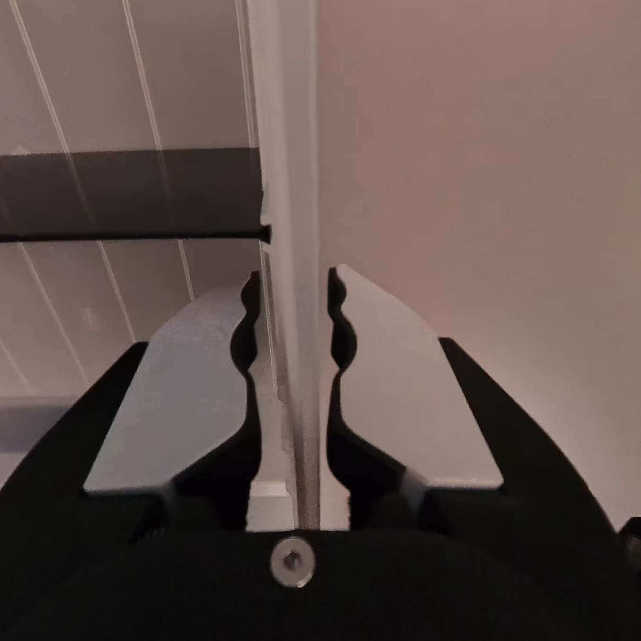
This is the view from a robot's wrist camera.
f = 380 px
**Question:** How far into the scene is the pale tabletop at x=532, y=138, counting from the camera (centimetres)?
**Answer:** It's about 14.1 cm away.

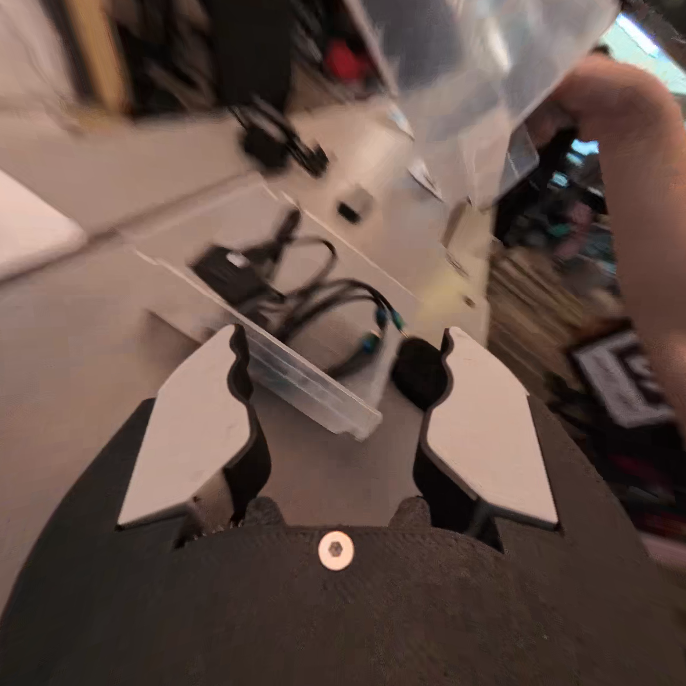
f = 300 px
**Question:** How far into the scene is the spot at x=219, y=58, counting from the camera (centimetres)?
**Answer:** It's about 69.9 cm away.

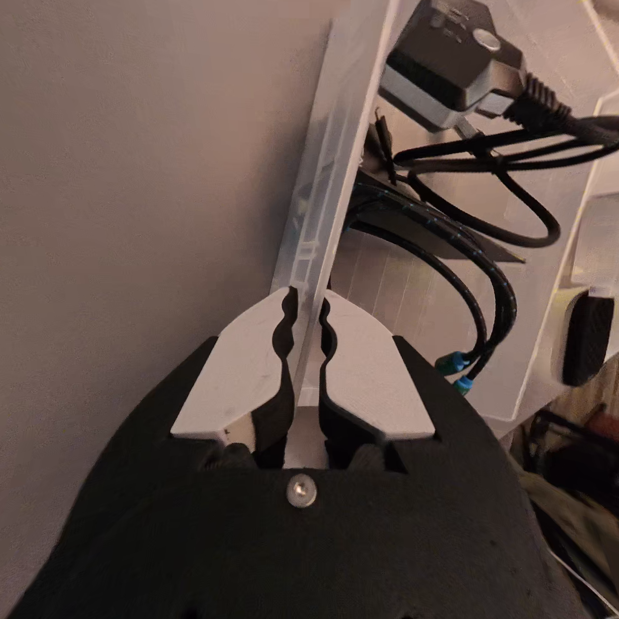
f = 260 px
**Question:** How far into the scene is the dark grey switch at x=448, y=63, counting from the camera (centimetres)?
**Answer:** It's about 9.8 cm away.

